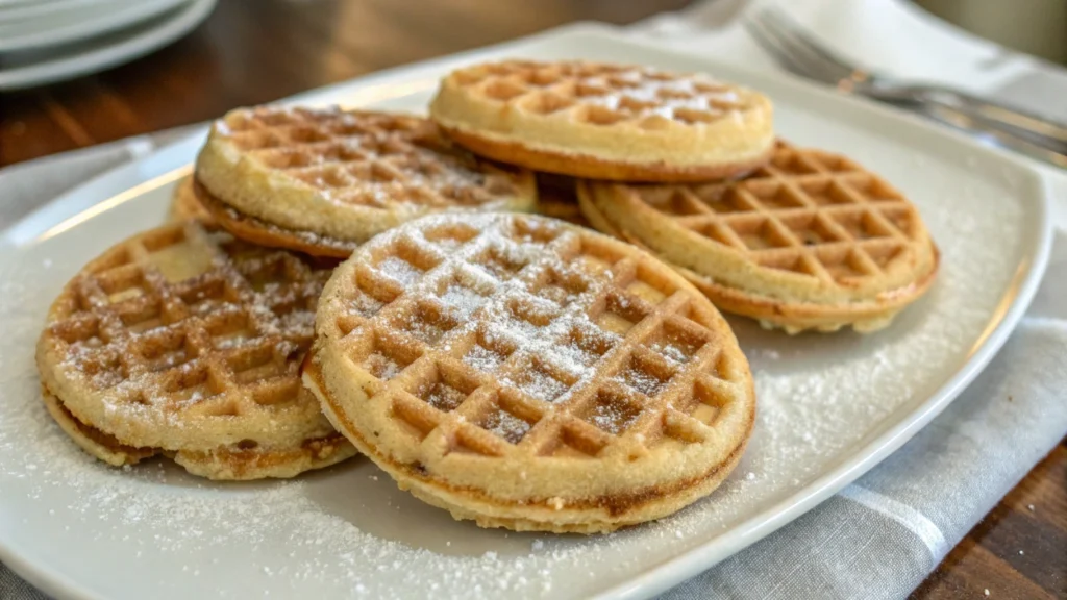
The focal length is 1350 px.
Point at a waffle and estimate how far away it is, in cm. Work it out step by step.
Pixel: (531, 375)
Edges: (317, 320), (749, 429)
Apparent size = √((749 - 317)² + (429 - 320)²) = 446 px
Real size ≈ 9.8 cm
Depth = focal length × real size / apparent size = 1350 × 9.8 / 446 = 29.7 cm
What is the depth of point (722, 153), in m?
0.372
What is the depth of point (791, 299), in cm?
34.5
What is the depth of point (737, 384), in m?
0.303
